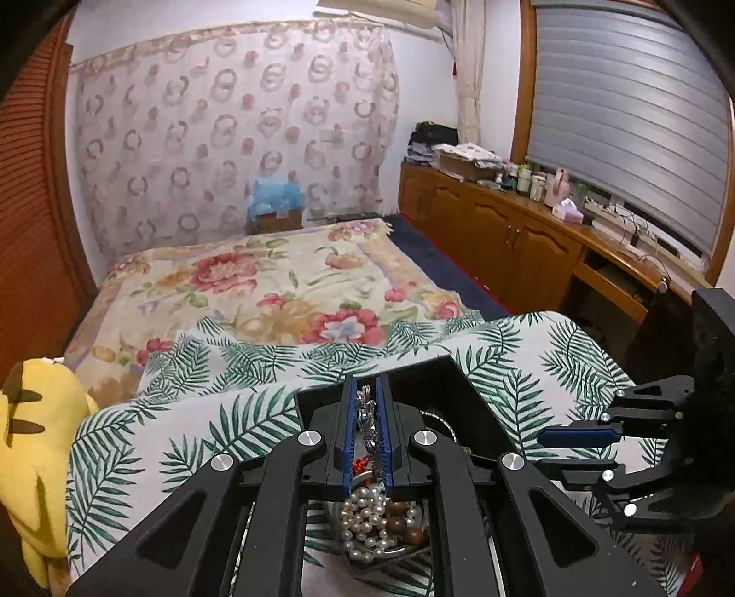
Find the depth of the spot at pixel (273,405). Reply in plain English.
In this image, the depth of the spot at pixel (273,405) is roughly 9.0 inches.

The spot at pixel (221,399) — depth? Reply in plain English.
Relative to the camera, the spot at pixel (221,399) sits at a depth of 8.9 inches.

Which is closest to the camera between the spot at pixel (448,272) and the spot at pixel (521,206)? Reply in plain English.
In the depth comparison of the spot at pixel (448,272) and the spot at pixel (521,206), the closer one is the spot at pixel (448,272).

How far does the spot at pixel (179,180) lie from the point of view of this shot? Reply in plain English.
From the lens, the spot at pixel (179,180) is about 55.8 inches away.

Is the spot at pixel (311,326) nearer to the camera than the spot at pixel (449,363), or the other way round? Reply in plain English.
Weighing the spot at pixel (449,363) against the spot at pixel (311,326) for camera distance, the nearer is the spot at pixel (449,363).

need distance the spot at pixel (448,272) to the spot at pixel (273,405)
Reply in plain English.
A string stretched from the spot at pixel (448,272) to the spot at pixel (273,405) would measure 36.2 inches.

